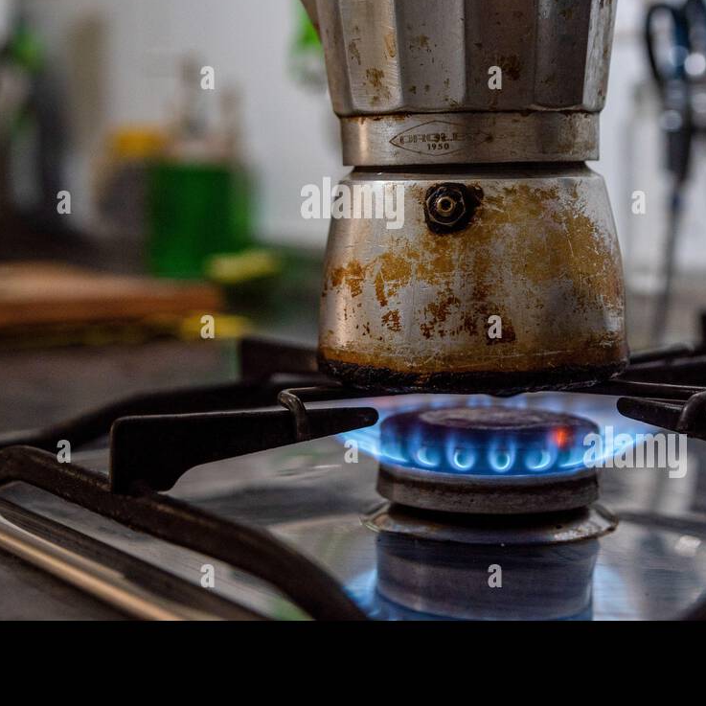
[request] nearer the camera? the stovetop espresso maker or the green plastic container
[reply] stovetop espresso maker
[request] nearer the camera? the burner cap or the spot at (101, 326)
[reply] burner cap
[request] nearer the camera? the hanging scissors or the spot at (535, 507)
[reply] spot at (535, 507)
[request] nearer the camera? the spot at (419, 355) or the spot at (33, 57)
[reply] spot at (419, 355)
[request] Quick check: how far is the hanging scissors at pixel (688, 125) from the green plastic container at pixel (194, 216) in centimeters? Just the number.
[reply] 55
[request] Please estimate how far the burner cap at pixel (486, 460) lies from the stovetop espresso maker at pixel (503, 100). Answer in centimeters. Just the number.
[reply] 11
